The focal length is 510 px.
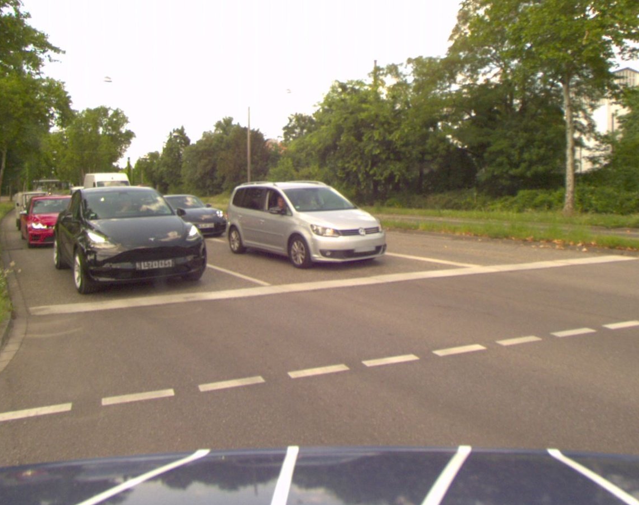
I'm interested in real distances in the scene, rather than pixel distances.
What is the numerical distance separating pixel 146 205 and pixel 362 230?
416 centimetres

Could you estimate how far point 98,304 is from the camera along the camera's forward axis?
7.56 metres

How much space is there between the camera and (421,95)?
90.5ft

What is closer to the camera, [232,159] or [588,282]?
[588,282]

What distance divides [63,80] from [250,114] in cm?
2667

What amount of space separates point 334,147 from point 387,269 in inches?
961

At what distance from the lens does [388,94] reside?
30.3 m

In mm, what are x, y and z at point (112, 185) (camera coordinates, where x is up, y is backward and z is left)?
(3891, -28542, 11993)

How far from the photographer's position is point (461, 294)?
780 cm

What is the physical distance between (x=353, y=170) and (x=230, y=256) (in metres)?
21.2

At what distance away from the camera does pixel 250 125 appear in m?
60.2

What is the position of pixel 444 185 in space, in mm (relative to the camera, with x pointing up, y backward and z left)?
(4347, -32357, -7876)

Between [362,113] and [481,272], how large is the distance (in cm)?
2300

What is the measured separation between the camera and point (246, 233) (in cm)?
1089

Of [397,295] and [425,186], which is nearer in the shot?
[397,295]

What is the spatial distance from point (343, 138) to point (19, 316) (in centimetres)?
2486

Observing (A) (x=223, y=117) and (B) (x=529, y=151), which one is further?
(A) (x=223, y=117)

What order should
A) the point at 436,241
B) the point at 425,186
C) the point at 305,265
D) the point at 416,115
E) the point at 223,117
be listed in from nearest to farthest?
the point at 305,265 → the point at 436,241 → the point at 416,115 → the point at 425,186 → the point at 223,117

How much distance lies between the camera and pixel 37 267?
36.7 ft

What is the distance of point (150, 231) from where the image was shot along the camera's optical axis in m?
7.85

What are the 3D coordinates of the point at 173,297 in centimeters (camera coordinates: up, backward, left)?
(-67, -787, 228)

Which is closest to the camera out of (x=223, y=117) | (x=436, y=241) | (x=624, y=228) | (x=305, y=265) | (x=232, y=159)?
(x=305, y=265)

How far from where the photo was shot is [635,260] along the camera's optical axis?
34.1ft
